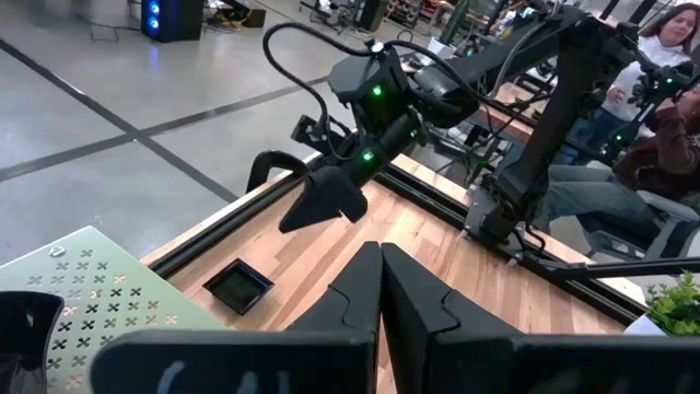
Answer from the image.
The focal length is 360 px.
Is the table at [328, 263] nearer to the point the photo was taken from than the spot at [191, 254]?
no
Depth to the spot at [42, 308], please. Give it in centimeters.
18.1 centimeters
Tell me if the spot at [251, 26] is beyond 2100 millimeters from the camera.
yes
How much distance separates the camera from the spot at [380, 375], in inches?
16.5 inches
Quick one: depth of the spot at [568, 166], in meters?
1.814 meters
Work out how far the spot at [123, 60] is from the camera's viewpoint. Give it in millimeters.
2595 millimeters
